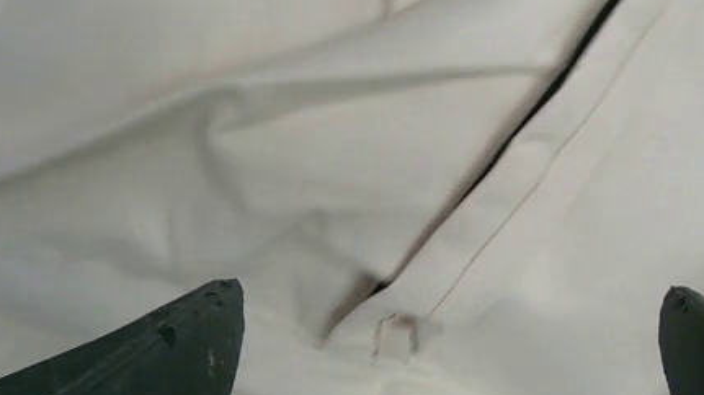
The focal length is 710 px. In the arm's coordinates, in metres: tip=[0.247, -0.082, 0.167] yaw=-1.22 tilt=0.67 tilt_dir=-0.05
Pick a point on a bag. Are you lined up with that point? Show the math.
Bag: pixel (464, 77)
Where the gripper would land, going straight down: (364, 193)
Gap right in the picture ≈ 0.033 m
Gap up in the picture ≈ 0.039 m
Picture right, in the arm's axes = (cos(yaw), sin(yaw)) = (cos(-1.22), sin(-1.22)) = (0.344, -0.939)
Picture up, in the arm's axes = (-sin(yaw), cos(yaw)) = (0.939, 0.344)
Move = gap right × picture right + gap up × picture up = 0.033 × (0.344, -0.939) + 0.039 × (0.939, 0.344) = (0.048, -0.018) m
Goal = tip + move = (0.247, -0.082) + (0.048, -0.018) = (0.295, -0.100) m
Distance to move = √(0.048² + (-0.018)²) = 0.051 m
Lined up (within 0.02 m)? 0.051 ≥ 0.02, so no
